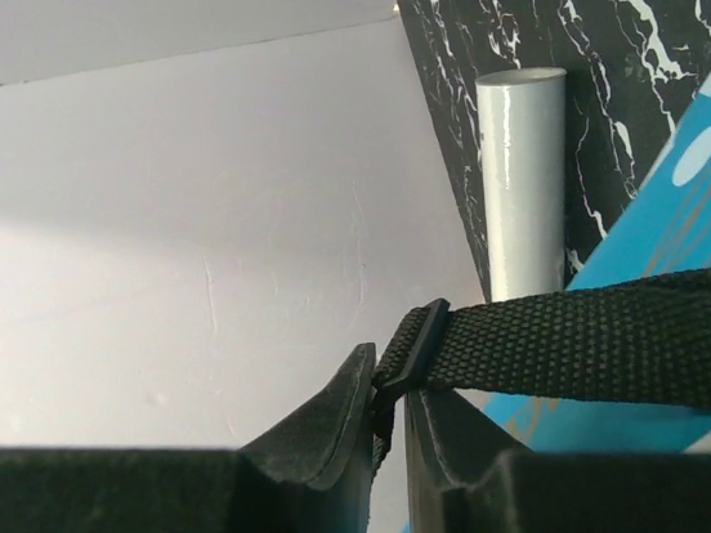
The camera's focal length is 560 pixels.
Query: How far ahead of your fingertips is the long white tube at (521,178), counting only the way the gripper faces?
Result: 249 millimetres
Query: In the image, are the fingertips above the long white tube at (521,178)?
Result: no
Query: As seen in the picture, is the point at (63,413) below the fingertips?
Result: yes
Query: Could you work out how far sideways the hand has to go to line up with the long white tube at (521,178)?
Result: right: 94 millimetres
